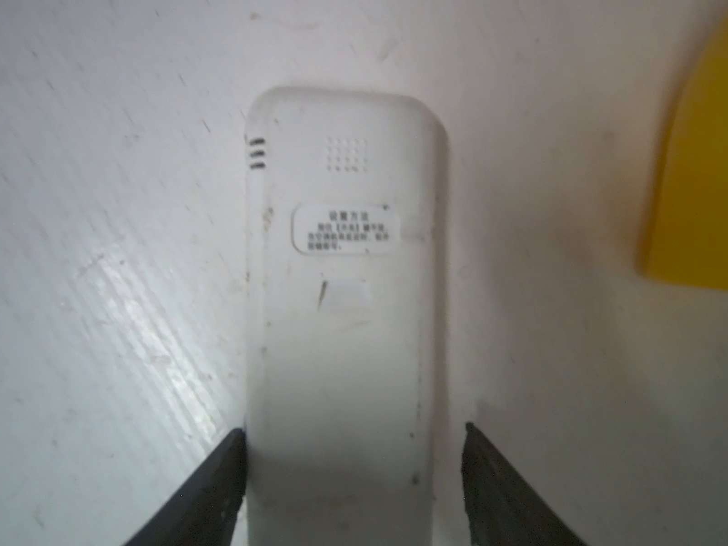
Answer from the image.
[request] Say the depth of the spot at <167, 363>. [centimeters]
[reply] About 9.2cm.
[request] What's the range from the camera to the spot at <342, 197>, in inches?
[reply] About 3.3in.
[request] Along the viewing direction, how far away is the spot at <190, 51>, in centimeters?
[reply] About 8.7cm.
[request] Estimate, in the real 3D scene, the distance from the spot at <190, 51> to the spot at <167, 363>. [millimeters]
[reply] About 86mm.
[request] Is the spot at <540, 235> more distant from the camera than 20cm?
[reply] No.
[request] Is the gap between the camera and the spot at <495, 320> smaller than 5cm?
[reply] No.
